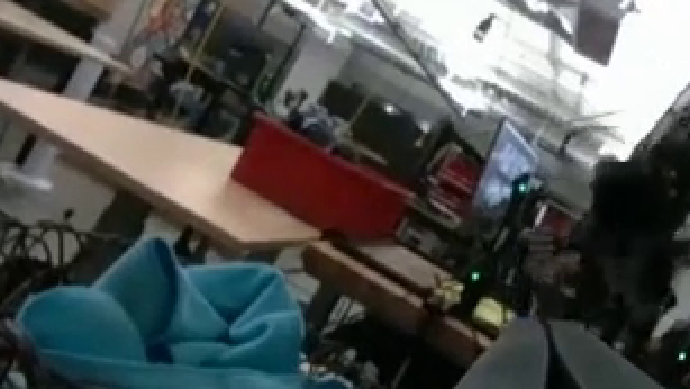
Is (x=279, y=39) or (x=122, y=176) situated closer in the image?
(x=122, y=176)

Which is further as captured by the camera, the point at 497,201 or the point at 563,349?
the point at 497,201

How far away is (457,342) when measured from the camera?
171.7cm

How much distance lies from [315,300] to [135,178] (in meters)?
0.554

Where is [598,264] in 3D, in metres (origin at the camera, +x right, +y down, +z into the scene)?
(0.198, 0.054, 0.545)

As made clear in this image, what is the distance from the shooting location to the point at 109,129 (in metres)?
1.959

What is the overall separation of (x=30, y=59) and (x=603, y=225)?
12.278 feet

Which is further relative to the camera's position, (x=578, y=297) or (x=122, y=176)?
(x=122, y=176)

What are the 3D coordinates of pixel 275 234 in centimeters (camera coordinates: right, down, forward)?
(-14.9, 9.4, 171.0)

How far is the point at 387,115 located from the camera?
550.2 cm

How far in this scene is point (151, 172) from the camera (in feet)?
5.546

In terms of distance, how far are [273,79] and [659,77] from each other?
2.857 metres

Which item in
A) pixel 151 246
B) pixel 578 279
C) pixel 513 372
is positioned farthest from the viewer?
pixel 578 279

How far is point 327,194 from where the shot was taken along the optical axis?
2154 mm

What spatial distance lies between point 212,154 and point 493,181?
1.386 meters

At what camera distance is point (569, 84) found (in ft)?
17.400

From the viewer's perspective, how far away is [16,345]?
1.238 feet

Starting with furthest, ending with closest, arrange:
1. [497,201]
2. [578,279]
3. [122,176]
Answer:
1. [497,201]
2. [122,176]
3. [578,279]

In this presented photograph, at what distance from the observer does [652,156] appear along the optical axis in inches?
23.86

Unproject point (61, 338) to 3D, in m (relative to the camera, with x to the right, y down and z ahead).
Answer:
(-0.144, 0.075, 0.407)

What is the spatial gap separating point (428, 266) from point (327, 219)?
20.81 inches

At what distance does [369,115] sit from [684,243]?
4.993 meters

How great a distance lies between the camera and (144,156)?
182.9cm
